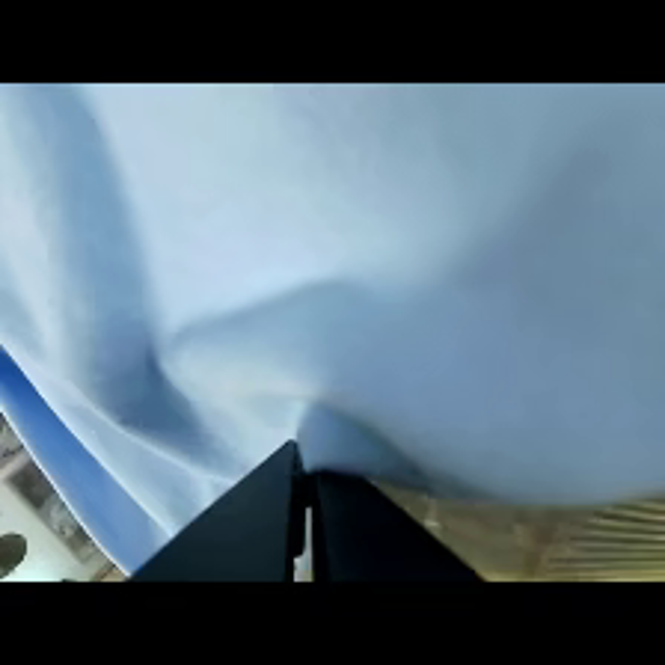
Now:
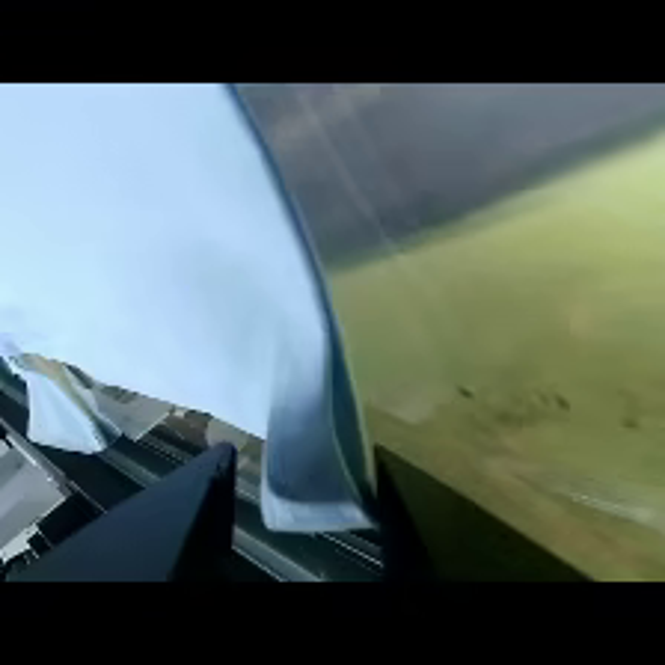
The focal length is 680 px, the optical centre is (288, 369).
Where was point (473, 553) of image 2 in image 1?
on the gripper
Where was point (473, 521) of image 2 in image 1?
on the gripper
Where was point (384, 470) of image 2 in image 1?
on the gripper
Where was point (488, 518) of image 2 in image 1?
on the gripper
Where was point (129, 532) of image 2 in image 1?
on the gripper
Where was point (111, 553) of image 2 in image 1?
on the gripper
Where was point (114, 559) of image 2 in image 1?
on the gripper
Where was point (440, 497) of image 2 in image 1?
on the gripper
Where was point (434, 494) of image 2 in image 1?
on the gripper
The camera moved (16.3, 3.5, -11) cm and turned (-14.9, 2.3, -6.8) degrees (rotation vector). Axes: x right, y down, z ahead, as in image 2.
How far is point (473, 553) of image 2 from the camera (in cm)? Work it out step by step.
Match in image 1: it moves with the camera, so can't triangulate
Depth ~ 10.8 cm
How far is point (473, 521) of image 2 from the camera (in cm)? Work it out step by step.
Match in image 1: it moves with the camera, so can't triangulate
Depth ~ 12.0 cm
